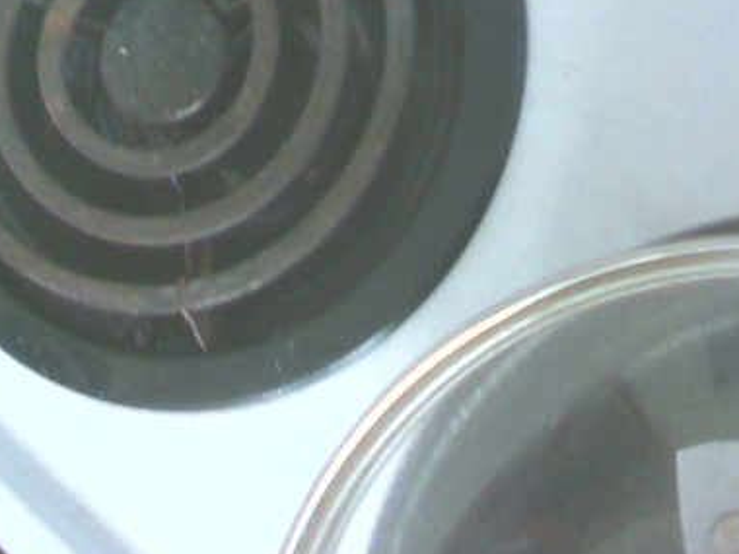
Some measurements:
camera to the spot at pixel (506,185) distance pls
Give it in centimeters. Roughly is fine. Its depth is about 29cm.
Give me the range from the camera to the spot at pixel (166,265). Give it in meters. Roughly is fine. Roughly 0.30m.
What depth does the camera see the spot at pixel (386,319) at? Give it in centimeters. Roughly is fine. 29cm or so.
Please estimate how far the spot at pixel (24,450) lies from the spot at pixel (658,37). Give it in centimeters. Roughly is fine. Around 19cm.
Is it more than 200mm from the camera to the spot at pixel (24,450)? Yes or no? yes
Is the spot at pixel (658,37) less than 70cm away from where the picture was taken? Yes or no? yes
